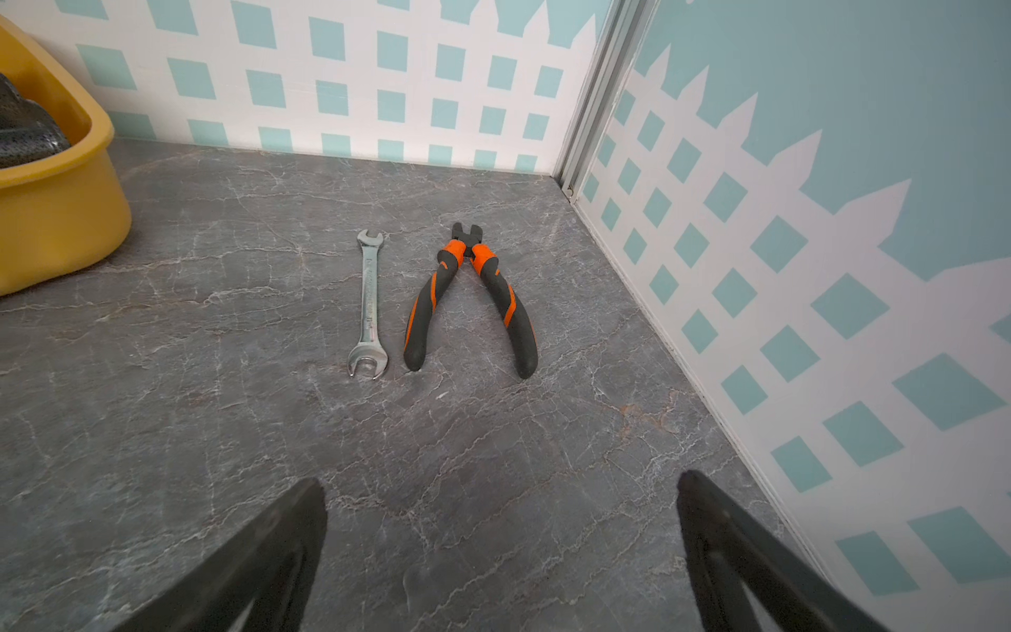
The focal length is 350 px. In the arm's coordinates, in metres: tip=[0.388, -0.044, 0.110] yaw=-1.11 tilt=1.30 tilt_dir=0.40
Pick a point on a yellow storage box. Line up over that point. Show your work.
Yellow storage box: at (79, 189)
Where the gripper would land: (451, 594)
Offset right in the picture ≈ -0.232 m
Offset up in the picture ≈ 0.147 m
Picture right, in the arm's axes = (cos(yaw), sin(yaw)) = (cos(-1.11), sin(-1.11)) = (0.445, -0.896)
Picture up, in the arm's axes = (-sin(yaw), cos(yaw)) = (0.896, 0.445)
Move = offset right · picture right + offset up · picture up = -0.232 · (0.445, -0.896) + 0.147 · (0.896, 0.445) = (0.028, 0.273) m
New position = tip + move = (0.388, -0.044) + (0.028, 0.273) = (0.416, 0.229) m
Distance to move = √(0.028² + 0.273²) = 0.274 m
Already lined up (within 0.02 m)? 0.274 ≥ 0.02, so no
